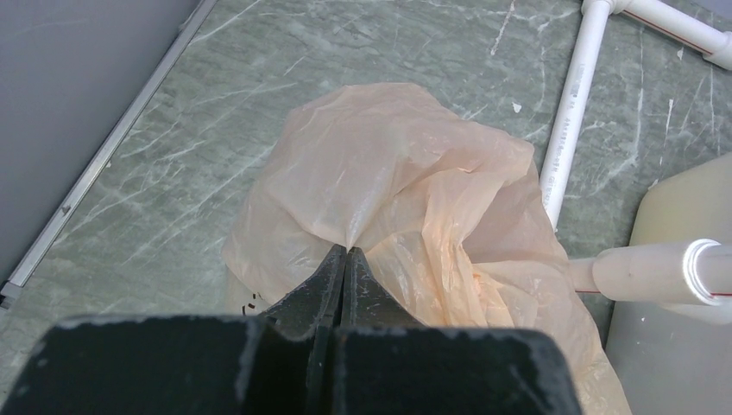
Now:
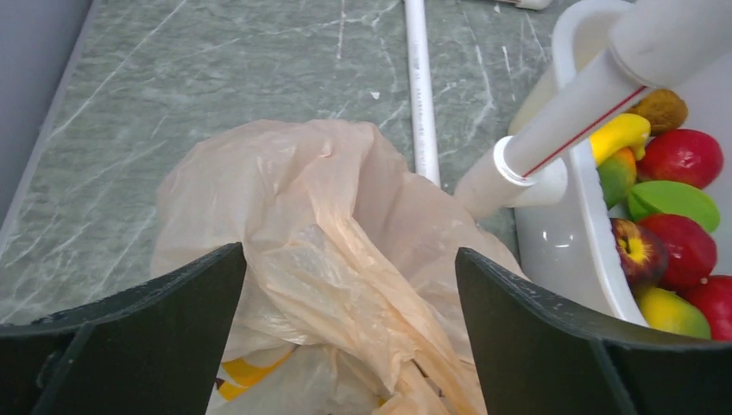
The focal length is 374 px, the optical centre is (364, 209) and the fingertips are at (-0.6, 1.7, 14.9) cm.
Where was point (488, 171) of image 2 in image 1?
[664, 267]
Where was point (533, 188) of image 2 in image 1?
[711, 308]
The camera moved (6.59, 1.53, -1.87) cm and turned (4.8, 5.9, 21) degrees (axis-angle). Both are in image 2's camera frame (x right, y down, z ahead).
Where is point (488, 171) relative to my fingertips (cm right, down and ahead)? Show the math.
Same point in image 1: (664, 267)
Lens distortion: small
Without the rotation = (664, 267) rotated by (-4.8, -5.9, -21) degrees = (613, 196)
Shift in x = 613 − 488 = 125 px
Pixels from centre = 613 − 364 = 249 px
Depth = (focal length × move right − pixels from centre × move ahead) ÷ shift = (374 × 6.59 − 249 × (-1.87)) ÷ 125 = (2464.66 − (-465.63)) ÷ 125 = 2930.29 ÷ 125 = 23.4 cm
Right of the camera = (x − centre x) × depth ÷ focal length = (488 − 364) × 23.4 ÷ 374 = 7.8 cm
Down from the camera = (y − centre y) × depth ÷ focal length = (171 − 209) × 23.4 ÷ 374 = -2.4 cm
From the fingertips = (right, down, depth) − fingertips = (7.8, -2.4, 23.4) − (-0.6, 1.7, 14.9) = (8.4, -4.1, 8.5) cm
Is that point where the fingertips would close? no
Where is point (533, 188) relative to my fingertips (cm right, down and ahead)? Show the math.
Same point in image 1: (711, 308)
Lens distortion: small
Without the rotation = (711, 308) rotated by (-4.8, -5.9, -21) degrees = (665, 216)
Shift in x = 665 − 533 = 132 px
Pixels from centre = 665 − 364 = 301 px
Depth = (focal length × move right − pixels from centre × move ahead) ÷ shift = (374 × 6.59 − 301 × (-1.87)) ÷ 132 = (2464.66 − (-562.87)) ÷ 132 = 3027.53 ÷ 132 = 22.9 cm
Right of the camera = (x − centre x) × depth ÷ focal length = (533 − 364) × 22.9 ÷ 374 = 10.3 cm
Down from the camera = (y − centre y) × depth ÷ focal length = (188 − 209) × 22.9 ÷ 374 = -1.3 cm
From the fingertips = (right, down, depth) − fingertips = (10.3, -1.3, 22.9) − (-0.6, 1.7, 14.9) = (10.9, -3.0, 8.0) cm
Is that point where the fingertips would close? no
